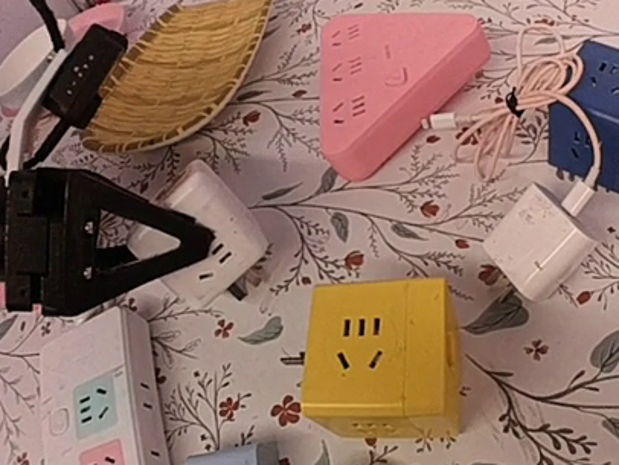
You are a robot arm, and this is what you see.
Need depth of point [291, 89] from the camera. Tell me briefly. About 405 millimeters from the camera.
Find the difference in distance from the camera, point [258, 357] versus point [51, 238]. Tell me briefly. Roughly 70 millimeters farther from the camera.
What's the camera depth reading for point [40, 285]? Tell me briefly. Roughly 220 millimeters.
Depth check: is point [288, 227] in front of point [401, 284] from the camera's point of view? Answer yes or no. No.
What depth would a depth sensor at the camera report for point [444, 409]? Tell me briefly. 180 millimeters.
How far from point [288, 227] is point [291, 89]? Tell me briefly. approx 135 millimeters
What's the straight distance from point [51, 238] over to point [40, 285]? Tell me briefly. roughly 23 millimeters
